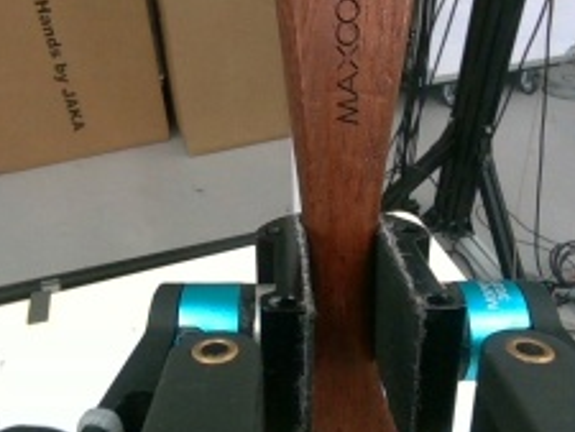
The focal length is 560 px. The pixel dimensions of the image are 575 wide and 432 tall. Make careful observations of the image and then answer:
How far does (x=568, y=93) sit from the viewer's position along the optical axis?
2191 millimetres

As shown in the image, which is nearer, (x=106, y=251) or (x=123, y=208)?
(x=106, y=251)

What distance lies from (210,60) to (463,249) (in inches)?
37.18

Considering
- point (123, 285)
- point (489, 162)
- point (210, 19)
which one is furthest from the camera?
point (210, 19)

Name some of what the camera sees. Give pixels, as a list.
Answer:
- handle (348, 129)

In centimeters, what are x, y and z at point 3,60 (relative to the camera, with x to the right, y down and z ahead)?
(-83.1, -45.6, 163.2)

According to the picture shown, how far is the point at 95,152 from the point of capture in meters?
1.901

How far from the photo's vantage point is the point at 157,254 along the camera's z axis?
153.0cm

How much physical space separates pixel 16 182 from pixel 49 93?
0.318 m

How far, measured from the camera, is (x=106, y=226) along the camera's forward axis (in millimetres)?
1636

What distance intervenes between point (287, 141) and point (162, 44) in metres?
0.522

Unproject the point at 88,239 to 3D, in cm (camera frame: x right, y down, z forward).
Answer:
(-57.5, 6.7, 159.3)

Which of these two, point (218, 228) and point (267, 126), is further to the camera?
point (267, 126)

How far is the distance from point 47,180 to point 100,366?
1469 mm

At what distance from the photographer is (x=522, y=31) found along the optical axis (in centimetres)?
206.4

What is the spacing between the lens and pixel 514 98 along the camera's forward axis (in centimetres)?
219.2

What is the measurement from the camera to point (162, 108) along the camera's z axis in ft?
6.250

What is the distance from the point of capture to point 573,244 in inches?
55.67
